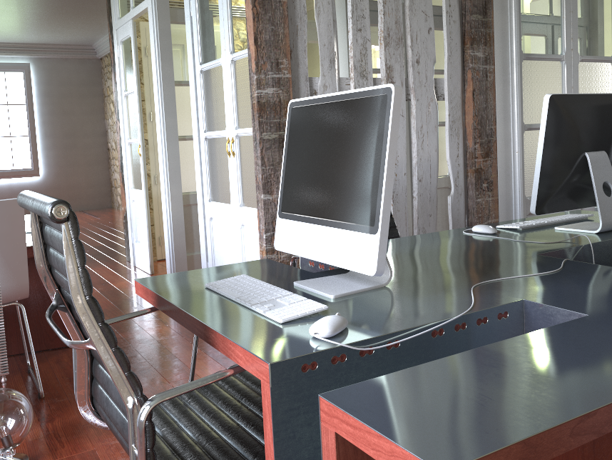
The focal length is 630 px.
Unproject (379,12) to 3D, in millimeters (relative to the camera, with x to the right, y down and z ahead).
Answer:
(366, -1078, 3071)

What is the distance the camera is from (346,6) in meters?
4.59

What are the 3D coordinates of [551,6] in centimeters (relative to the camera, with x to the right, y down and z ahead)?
(148, -134, 368)

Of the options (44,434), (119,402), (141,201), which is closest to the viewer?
(119,402)

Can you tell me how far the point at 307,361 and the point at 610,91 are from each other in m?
3.70

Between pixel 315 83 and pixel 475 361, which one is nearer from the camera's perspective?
pixel 475 361

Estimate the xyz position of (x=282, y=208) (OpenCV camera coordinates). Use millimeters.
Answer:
(-66, -58, 1742)

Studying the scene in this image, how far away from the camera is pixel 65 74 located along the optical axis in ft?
37.5

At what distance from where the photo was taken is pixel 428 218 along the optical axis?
3337mm

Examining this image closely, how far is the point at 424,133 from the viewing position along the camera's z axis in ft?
10.7

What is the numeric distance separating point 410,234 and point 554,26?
207 cm

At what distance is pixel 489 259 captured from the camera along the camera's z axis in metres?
1.82

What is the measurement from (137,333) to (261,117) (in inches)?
69.4

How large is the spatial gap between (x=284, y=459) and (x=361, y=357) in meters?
0.22

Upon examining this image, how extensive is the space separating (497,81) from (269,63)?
4.62 feet

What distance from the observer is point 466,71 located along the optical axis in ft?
11.1

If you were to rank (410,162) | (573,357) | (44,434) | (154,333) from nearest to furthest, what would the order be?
(573,357) < (44,434) < (154,333) < (410,162)

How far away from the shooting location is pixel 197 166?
166 inches

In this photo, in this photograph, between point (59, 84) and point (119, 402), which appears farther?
point (59, 84)

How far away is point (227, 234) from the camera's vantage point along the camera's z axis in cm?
395

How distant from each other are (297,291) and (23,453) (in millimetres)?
1496

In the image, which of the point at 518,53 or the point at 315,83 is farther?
the point at 518,53

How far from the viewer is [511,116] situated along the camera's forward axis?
351cm
